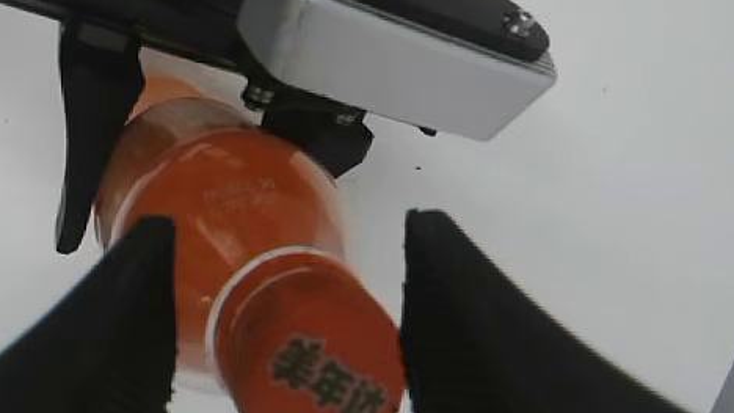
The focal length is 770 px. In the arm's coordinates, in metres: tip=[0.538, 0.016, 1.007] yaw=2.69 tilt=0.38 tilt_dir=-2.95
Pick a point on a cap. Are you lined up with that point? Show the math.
Cap: at (325, 382)
Where the gripper would land: (273, 244)
Error right in the picture ≈ 0.004 m
Error up in the picture ≈ -0.017 m
Picture right, in the arm's axes = (cos(yaw), sin(yaw)) = (cos(2.69), sin(2.69)) = (-0.900, 0.436)
Picture up, in the arm's axes = (-sin(yaw), cos(yaw)) = (-0.436, -0.900)
Move = error right × picture right + error up × picture up = 0.004 × (-0.900, 0.436) + (-0.017) × (-0.436, -0.900) = (0.004, 0.017) m
Target = tip + move = (0.538, 0.016) + (0.004, 0.017) = (0.542, 0.033) m
Distance to move = √(0.004² + 0.017²) = 0.017 m
Lined up (within 0.02 m)? 0.017 < 0.02, so yes
